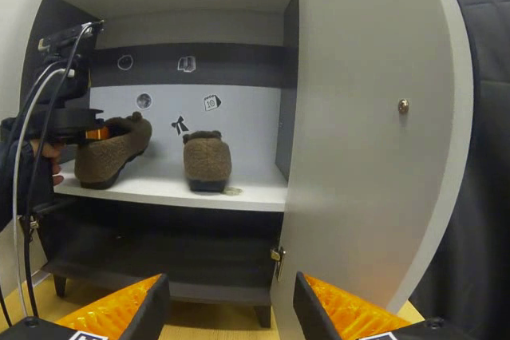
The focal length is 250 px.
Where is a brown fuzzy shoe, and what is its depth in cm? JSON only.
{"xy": [206, 151], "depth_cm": 38.1}
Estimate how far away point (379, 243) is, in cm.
12.9
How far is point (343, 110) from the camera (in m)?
0.185
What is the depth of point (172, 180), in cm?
45.4
